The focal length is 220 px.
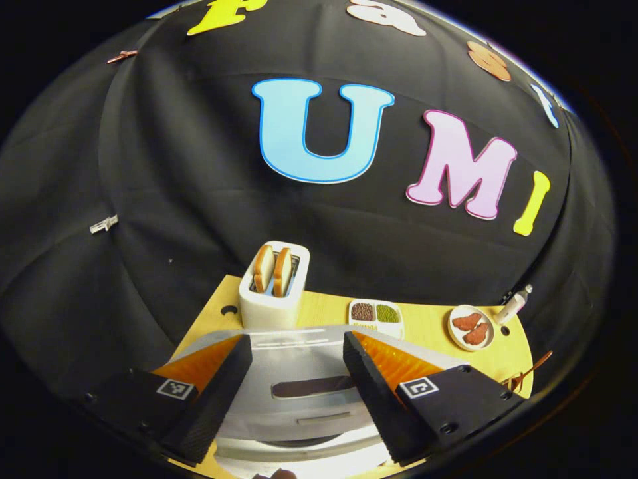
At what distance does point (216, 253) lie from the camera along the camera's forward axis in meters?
0.627

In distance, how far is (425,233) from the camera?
1.913 ft

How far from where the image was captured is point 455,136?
0.409 meters

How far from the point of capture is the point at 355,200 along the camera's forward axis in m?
0.539

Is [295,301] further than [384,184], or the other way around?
[384,184]

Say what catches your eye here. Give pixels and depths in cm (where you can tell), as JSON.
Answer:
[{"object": "thin wooden handle", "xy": [533, 368]}, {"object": "sausage plate", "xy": [470, 327]}, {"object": "bottle", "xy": [513, 305]}, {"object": "grain tray", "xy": [375, 314], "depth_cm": 56.3}, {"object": "white toaster", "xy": [272, 293], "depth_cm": 42.7}]

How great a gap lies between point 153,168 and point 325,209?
519 mm

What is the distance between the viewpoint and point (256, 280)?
412mm

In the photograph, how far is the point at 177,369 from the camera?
0.247 ft

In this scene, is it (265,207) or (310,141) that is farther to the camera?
(265,207)

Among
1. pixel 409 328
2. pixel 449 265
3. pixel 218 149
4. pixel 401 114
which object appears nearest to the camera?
pixel 401 114

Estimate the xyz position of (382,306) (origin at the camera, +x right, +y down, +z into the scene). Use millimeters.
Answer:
(197, 226, 596)

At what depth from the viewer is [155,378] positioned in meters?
0.054

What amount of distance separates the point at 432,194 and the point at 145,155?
0.825 meters

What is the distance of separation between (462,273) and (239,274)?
80.8cm

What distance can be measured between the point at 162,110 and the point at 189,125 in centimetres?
11.3

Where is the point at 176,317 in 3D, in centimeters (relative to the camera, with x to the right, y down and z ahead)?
(-59.9, 37.7, 70.1)

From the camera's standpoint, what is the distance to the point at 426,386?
0.063 m
